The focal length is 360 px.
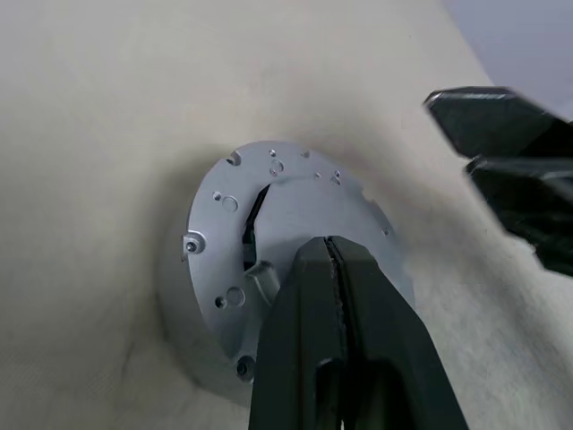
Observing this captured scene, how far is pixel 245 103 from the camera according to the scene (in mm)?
193

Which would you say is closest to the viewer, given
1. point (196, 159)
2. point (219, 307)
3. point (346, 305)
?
point (346, 305)

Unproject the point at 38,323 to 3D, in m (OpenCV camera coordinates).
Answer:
(-0.072, 0.031, 0.101)

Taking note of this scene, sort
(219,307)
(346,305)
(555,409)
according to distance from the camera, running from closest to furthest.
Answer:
(346,305) → (219,307) → (555,409)

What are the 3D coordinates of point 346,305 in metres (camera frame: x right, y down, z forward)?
(0.011, 0.017, 0.066)

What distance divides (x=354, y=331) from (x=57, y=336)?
0.09 metres

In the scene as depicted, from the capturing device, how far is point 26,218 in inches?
4.36

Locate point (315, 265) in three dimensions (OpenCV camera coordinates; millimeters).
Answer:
(6, 11, 76)

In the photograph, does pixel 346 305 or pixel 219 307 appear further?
pixel 219 307

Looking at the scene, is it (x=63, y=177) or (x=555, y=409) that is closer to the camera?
(x=63, y=177)

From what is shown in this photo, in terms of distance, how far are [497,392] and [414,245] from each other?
0.308 ft

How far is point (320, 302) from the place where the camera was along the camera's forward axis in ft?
0.22

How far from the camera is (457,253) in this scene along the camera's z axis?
23.9cm

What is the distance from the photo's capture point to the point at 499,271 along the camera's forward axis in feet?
0.84

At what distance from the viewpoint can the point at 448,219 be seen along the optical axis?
0.826 feet

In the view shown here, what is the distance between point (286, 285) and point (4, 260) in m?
0.09

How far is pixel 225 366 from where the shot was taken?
0.09 m

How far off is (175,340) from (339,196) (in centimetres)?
7.9

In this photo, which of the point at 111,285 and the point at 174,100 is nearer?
the point at 111,285

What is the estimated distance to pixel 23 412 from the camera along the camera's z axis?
0.301ft

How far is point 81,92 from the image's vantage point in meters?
0.14

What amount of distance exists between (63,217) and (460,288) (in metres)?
0.22

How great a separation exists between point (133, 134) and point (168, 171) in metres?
0.02
